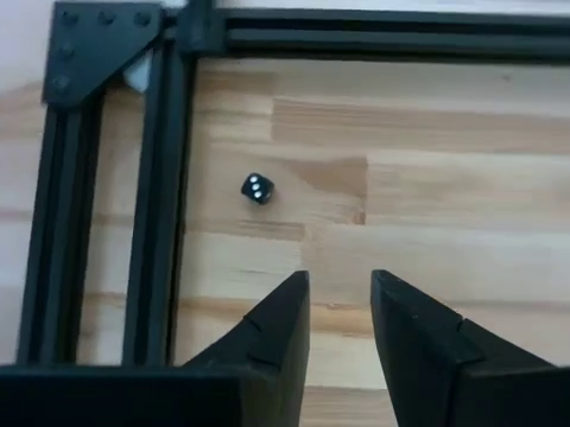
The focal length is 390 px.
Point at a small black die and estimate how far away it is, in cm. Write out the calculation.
Position in the image: (258, 187)
Edge pixels: (244, 181), (271, 195)
Span in pixels = √((271 - 244)² + (195 - 181)²) = 30 px
Physical span ≈ 1.6 cm
Depth = focal length · physical span / span in pixels = 390 · 1.6 / 30 = 20.8 cm
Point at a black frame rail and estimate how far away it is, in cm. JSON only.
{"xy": [105, 33], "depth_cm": 20.8}
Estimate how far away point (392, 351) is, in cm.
8.7
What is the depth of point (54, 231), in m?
0.203
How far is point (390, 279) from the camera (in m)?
0.099
